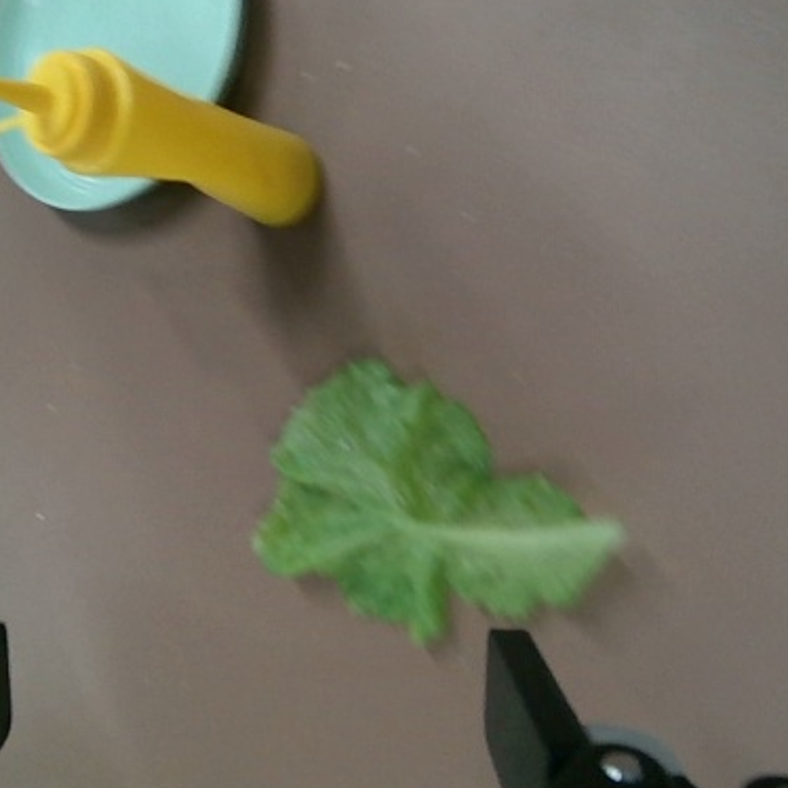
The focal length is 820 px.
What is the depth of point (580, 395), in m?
0.333
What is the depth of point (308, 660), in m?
0.395
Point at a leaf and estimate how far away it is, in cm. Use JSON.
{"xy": [390, 504], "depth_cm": 35.2}
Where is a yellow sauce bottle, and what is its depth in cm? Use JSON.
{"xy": [95, 112], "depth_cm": 28.7}
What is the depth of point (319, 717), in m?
0.390
